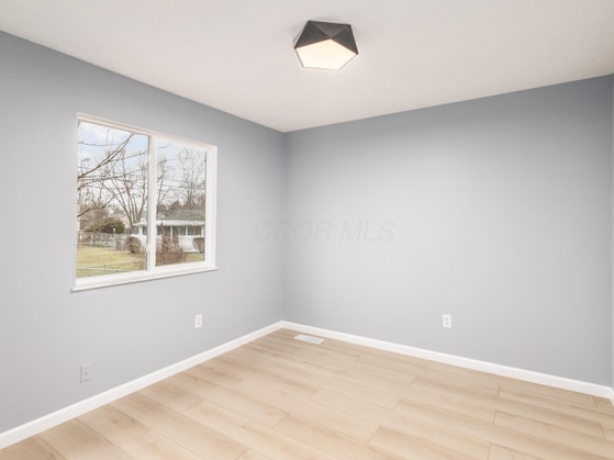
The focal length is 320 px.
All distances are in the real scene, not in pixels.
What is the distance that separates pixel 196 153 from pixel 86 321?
1.82 meters

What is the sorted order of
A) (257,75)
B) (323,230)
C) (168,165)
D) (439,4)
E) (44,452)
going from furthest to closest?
(323,230)
(168,165)
(257,75)
(44,452)
(439,4)

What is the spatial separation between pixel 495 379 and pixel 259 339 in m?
2.53

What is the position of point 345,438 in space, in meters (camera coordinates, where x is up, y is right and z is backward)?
(-1.38, 0.26, -2.11)

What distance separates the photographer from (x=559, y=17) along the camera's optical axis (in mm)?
1787

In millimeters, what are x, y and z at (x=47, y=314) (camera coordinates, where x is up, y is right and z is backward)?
(-580, -1768, -2301)

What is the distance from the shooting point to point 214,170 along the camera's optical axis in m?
3.49

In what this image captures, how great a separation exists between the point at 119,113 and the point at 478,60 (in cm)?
281

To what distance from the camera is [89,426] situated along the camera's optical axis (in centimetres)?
229

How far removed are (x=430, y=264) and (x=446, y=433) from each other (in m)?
1.57

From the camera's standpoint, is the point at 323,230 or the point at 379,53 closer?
the point at 379,53

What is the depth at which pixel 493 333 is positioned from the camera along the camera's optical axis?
9.65 feet

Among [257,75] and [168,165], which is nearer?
[257,75]

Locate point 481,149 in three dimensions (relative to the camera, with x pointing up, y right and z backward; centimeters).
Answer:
(77, 168, -300)

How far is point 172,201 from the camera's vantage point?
10.6 feet

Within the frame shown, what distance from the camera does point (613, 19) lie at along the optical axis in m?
1.78

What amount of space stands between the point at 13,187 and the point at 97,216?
1.91 ft

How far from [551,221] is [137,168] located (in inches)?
145

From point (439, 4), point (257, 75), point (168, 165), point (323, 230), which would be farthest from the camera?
point (323, 230)

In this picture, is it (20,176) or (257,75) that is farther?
(257,75)

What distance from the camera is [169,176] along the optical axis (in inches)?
126

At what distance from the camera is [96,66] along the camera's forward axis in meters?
2.52

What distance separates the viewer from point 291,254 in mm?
4341
